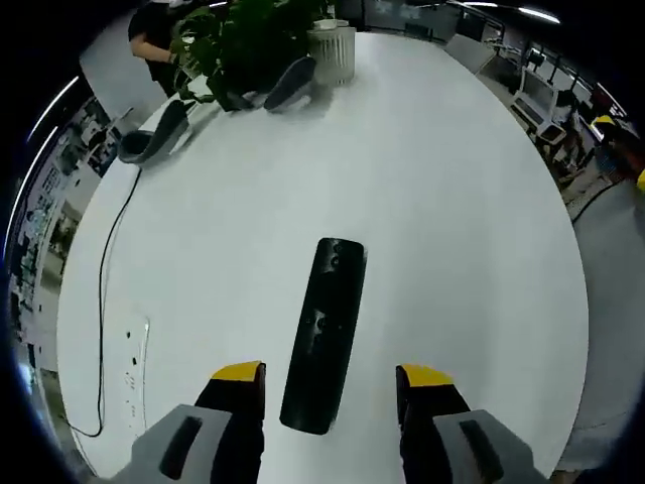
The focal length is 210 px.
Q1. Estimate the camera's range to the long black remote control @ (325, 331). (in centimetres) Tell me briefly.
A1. The camera is separated from the long black remote control @ (325, 331) by 15 cm.

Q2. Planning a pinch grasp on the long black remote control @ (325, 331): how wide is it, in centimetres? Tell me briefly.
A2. The true width of the long black remote control @ (325, 331) is 4 cm.

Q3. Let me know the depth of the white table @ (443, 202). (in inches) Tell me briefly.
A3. Relative to the camera, the white table @ (443, 202) sits at a depth of 8 in.

